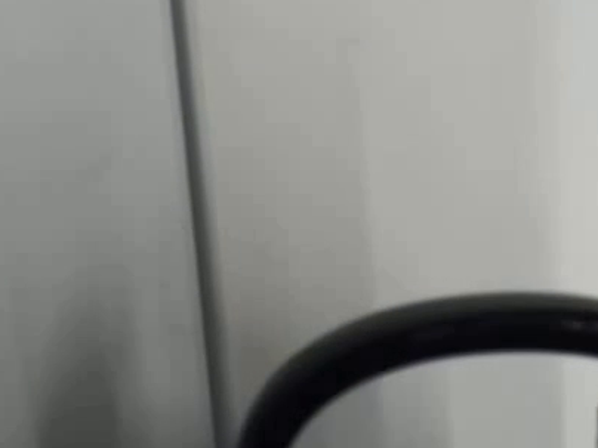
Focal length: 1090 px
What depth would a depth sensor at the camera report for the spot at pixel <539, 3>? Use a full sentence.
The picture puts the spot at pixel <539, 3> at a depth of 24.9 cm.
What's the camera depth reading for the spot at pixel <237, 116>? Use a full sentence.
The distance from the camera to the spot at pixel <237, 116> is 20.5 cm.
What's nearer the camera in this picture, the spot at pixel <193, 68> or the spot at pixel <410, 182>? Use a full sentence.
When the spot at pixel <193, 68> and the spot at pixel <410, 182> are compared by distance to the camera, the closer is the spot at pixel <193, 68>.
